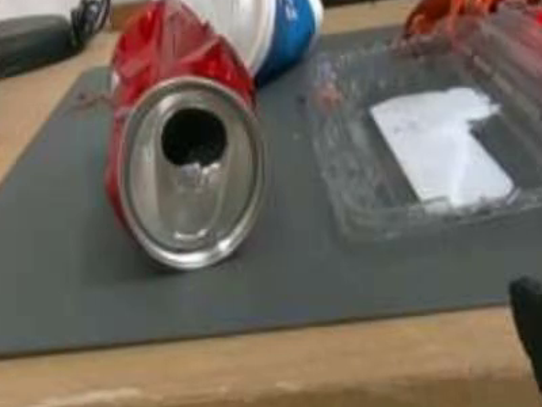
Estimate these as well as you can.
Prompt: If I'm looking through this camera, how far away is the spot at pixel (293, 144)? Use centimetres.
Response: approx. 35.1 cm

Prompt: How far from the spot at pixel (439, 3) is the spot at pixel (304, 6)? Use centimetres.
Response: approx. 8.9 cm

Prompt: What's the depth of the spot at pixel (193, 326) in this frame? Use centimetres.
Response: approx. 21.7 cm

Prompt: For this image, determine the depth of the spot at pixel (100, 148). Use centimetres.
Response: approx. 38.6 cm

